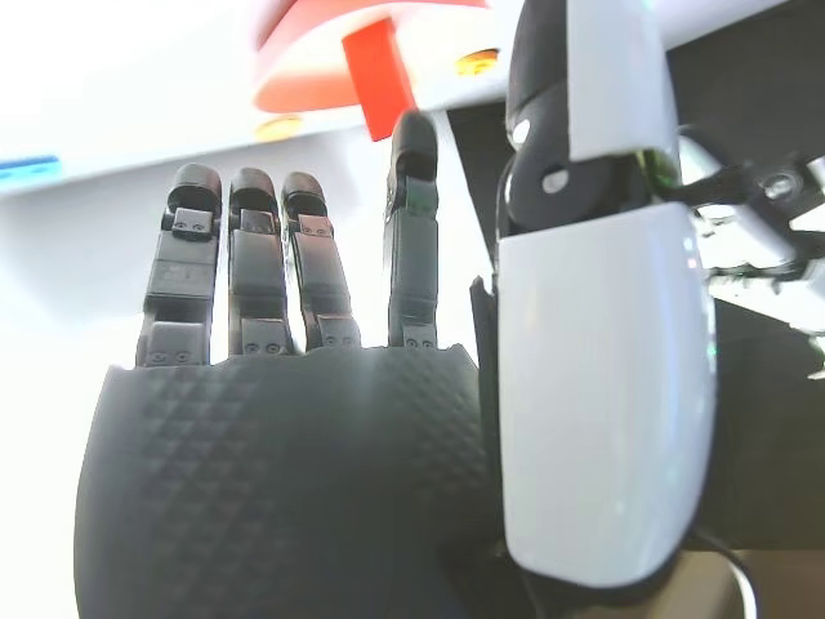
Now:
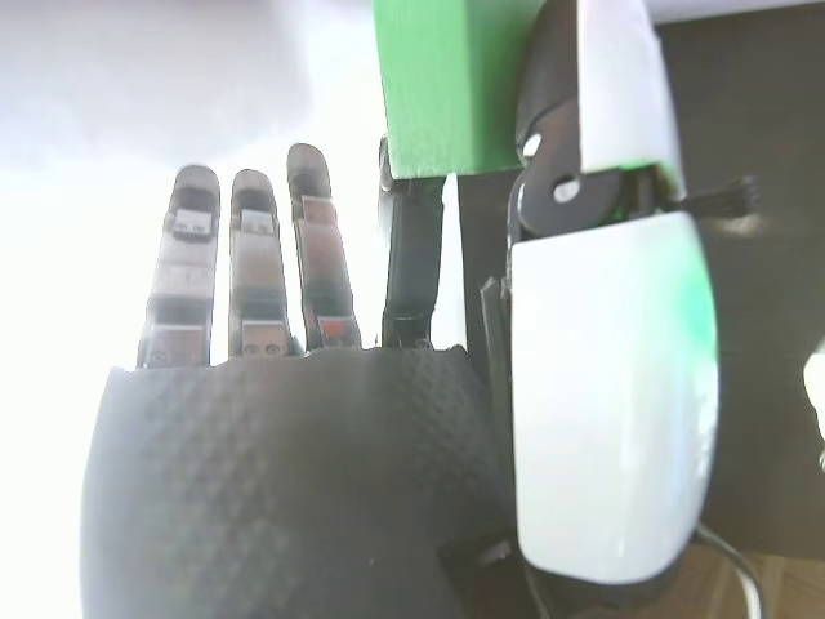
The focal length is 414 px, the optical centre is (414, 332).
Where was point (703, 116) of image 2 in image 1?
[696, 129]
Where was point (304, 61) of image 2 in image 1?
[349, 168]
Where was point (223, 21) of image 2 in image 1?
[291, 155]
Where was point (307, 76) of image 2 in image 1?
[353, 178]
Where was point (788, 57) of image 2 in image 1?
[757, 61]
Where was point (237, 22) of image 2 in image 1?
[301, 154]
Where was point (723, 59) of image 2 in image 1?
[699, 79]
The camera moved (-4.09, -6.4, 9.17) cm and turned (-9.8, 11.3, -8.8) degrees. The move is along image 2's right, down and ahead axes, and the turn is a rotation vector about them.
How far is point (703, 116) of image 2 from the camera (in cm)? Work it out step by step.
In image 1: (696, 129)
Lens distortion: too large to triangulate
Depth by eye ~ 60.0 cm
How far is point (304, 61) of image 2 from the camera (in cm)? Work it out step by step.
In image 1: (349, 168)
Lens distortion: too large to triangulate
Depth by eye ~ 39.7 cm
